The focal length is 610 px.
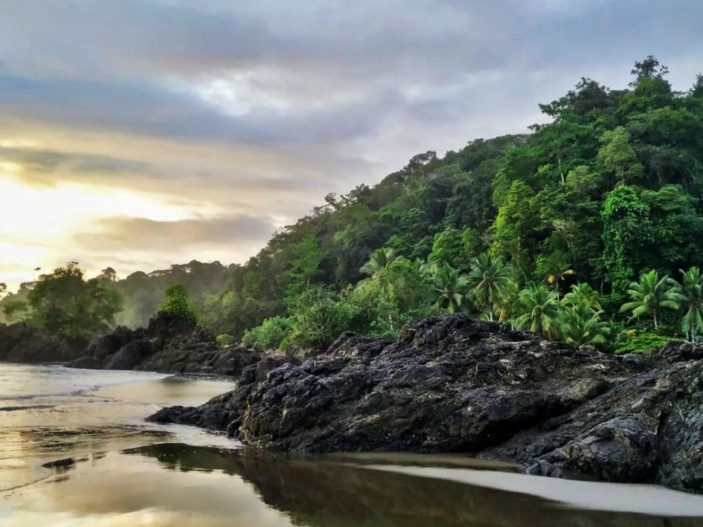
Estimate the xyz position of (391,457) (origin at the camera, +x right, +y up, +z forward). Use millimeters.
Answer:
(867, -4232, 13176)

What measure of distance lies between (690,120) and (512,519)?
69.8 meters

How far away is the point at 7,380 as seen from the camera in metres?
38.8

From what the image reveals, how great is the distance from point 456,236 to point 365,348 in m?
59.4

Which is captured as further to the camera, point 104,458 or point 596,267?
point 596,267

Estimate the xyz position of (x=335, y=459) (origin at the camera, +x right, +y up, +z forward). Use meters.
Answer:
(-0.34, -4.19, 12.84)

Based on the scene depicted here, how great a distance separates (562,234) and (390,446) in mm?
52172

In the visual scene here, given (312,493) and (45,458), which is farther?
(45,458)

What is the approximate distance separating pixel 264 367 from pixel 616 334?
101 ft

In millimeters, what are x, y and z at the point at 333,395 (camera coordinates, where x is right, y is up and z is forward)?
(-457, -3321, 15190)

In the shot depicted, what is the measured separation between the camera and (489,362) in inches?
645

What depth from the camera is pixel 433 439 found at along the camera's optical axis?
46.0 feet

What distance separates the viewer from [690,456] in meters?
10.8

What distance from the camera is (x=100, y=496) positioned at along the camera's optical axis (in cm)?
908

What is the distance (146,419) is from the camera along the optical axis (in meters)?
20.0

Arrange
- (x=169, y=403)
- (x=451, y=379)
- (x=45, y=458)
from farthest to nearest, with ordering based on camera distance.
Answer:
(x=169, y=403) > (x=451, y=379) > (x=45, y=458)

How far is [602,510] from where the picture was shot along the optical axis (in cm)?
887

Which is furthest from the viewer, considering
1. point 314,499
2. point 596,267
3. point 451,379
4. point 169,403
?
point 596,267

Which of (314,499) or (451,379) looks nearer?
(314,499)

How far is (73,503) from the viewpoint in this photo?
8.60 metres

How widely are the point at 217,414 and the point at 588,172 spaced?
5703cm

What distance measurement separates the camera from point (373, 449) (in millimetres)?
14008

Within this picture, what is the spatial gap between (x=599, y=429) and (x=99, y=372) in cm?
5618
